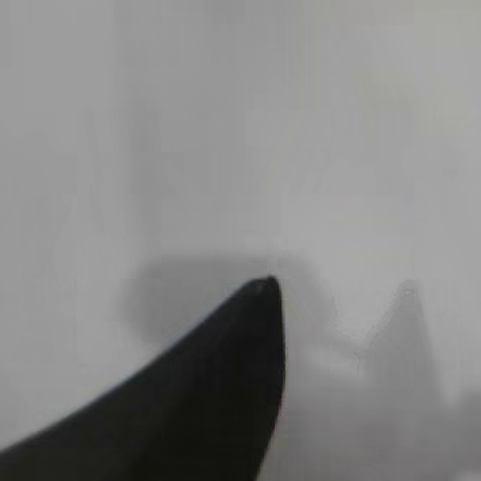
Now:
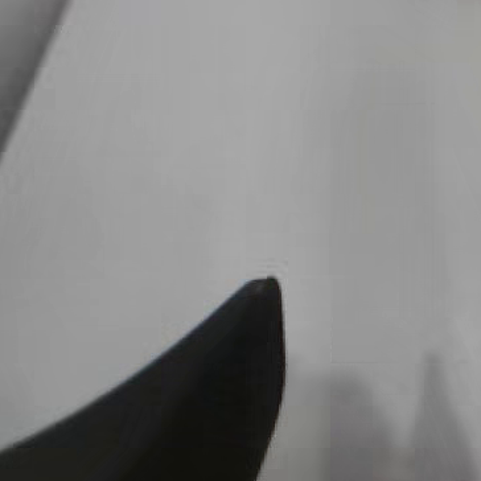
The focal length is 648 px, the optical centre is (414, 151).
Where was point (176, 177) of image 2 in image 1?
out of view
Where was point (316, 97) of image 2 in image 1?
[141, 34]
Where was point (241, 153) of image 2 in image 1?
[61, 120]
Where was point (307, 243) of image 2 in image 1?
[162, 215]
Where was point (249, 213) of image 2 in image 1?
[85, 191]
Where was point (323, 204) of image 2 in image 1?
[173, 165]
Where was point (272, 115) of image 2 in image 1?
[91, 65]
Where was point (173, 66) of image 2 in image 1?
out of view
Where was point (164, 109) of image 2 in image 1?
out of view
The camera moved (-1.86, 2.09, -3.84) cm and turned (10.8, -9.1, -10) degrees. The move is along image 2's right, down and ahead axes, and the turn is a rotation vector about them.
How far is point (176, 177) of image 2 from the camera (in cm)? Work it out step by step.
Match in image 1: out of view, so can't triangulate
Depth ≈ 37.9 cm
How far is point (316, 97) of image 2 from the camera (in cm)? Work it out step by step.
Match in image 1: (141, 34)
Lens distortion: small
With the camera's turn undone = (141, 34) rotated by (-10.8, 9.1, 10) degrees = (272, 126)
Shift in x = 272 - 316 = -44 px
Pixels from centre = 272 - 414 = -142 px
Depth = (focal length * move right - pixels from centre * move ahead) / shift = (648 * (-1.86) - (-142) * (-3.84)) / (-44) = (-1205.28 - 545.28) / (-44) = -1750.56 / (-44) = 39.8 cm
